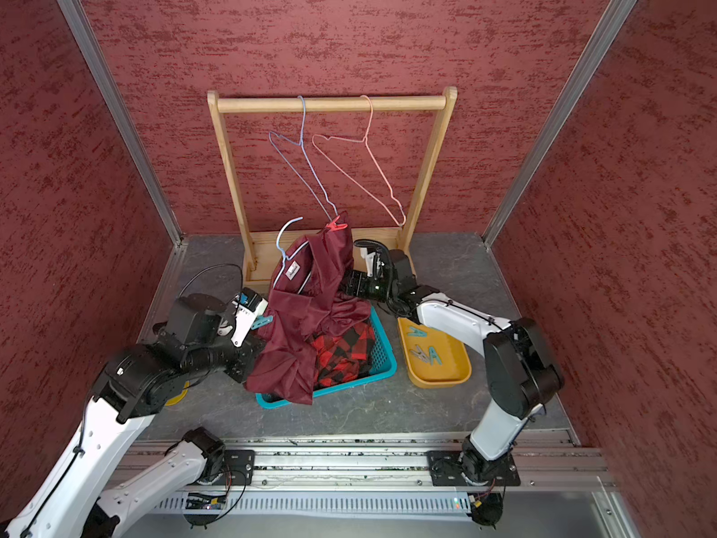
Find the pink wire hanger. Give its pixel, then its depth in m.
(402, 225), 0.785 m
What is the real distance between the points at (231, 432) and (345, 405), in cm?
29.4
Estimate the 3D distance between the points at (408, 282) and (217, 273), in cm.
66.8
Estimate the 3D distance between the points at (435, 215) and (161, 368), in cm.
104.6
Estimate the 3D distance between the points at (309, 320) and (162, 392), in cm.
43.0
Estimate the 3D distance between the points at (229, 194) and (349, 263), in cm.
38.3
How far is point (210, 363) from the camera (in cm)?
49.1
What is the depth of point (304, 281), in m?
0.711
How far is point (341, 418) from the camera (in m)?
0.828
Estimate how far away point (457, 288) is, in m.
1.092
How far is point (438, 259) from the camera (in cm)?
117.0
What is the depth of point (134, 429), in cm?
39.0
